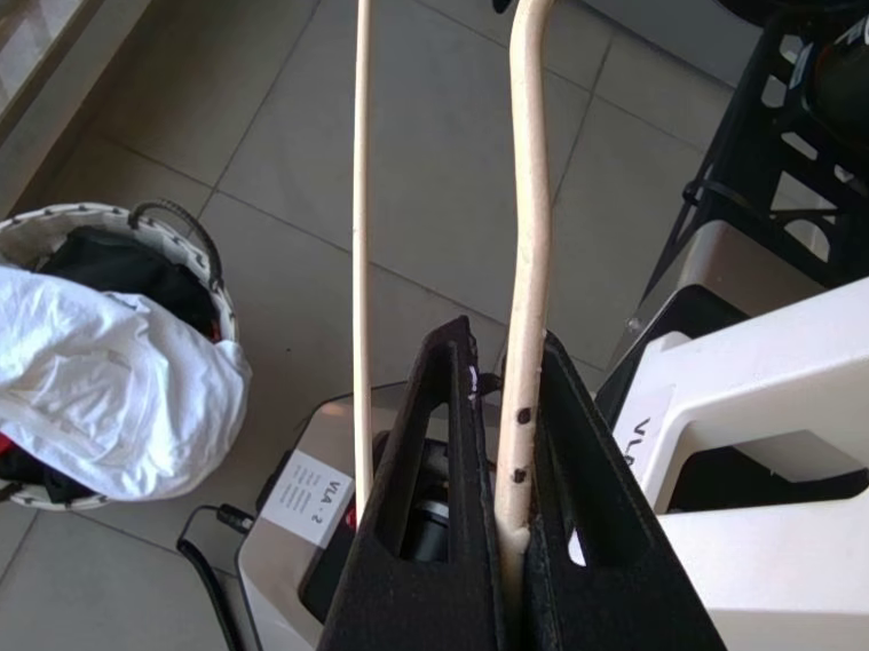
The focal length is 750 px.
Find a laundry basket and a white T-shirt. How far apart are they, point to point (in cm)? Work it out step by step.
Laundry basket: at (192, 249), depth ≈ 91.9 cm
White T-shirt: at (45, 370), depth ≈ 78.8 cm
Gap across the image ≈ 19.0 cm
Depth gap = 91.9 - 78.8 = 13.1 cm
Straight-line distance = sqrt(gap across the image^2 + depth gap^2) = sqrt(19.0^2 + 13.1^2) = 23.1 cm
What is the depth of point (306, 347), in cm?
130.8
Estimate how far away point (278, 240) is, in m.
1.336
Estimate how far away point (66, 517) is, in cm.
113.4
